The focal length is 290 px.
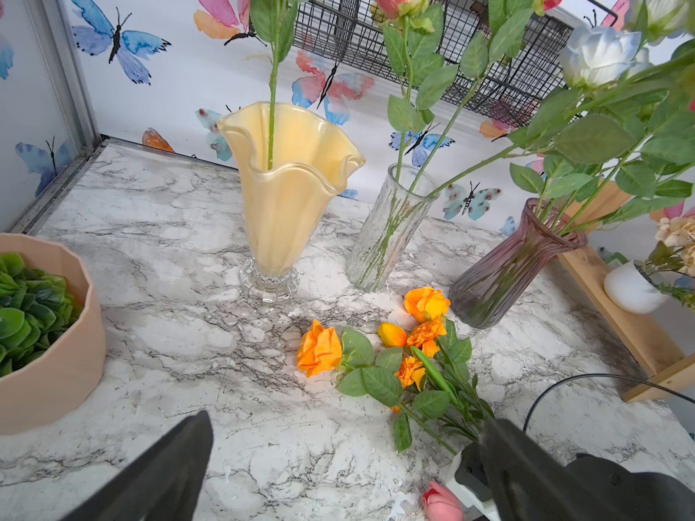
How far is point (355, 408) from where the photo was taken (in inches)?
14.67

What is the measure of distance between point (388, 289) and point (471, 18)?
446 mm

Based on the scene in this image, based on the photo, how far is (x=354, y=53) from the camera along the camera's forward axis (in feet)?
1.65

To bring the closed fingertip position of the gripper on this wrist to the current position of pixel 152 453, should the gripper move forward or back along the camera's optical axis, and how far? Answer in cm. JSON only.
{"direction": "back", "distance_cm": 1.9}

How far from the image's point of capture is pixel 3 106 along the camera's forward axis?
15.31 inches

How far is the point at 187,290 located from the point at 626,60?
586 mm

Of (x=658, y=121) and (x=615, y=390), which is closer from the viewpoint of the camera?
(x=658, y=121)

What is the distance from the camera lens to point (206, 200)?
0.51m

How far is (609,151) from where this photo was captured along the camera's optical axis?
0.772ft

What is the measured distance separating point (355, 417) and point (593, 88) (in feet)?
1.53

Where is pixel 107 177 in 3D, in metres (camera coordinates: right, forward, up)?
(-0.391, 0.476, 0.127)

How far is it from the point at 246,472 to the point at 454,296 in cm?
39.9

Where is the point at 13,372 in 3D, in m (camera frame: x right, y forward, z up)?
(-0.229, 0.197, -0.072)

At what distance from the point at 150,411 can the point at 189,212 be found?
295mm

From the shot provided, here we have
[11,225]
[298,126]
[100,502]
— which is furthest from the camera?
[11,225]

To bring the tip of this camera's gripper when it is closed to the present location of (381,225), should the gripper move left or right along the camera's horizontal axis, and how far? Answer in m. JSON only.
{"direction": "right", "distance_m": 0.050}

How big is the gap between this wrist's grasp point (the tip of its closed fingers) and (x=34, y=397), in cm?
28.1

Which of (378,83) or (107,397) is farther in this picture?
(378,83)

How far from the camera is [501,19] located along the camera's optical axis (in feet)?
1.18

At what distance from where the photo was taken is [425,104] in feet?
1.19

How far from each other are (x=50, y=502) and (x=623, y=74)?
27.33 inches

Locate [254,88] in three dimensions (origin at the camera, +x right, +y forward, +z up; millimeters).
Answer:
(-166, 526, 287)

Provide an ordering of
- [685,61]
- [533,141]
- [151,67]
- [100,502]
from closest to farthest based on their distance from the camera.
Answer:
[100,502]
[685,61]
[533,141]
[151,67]

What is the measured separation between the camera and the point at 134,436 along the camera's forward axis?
11.22 inches

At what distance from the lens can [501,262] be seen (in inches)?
17.82

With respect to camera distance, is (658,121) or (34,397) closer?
(34,397)

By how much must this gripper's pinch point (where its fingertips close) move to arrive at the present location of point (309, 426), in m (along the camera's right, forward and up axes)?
(-0.044, 0.248, -0.132)
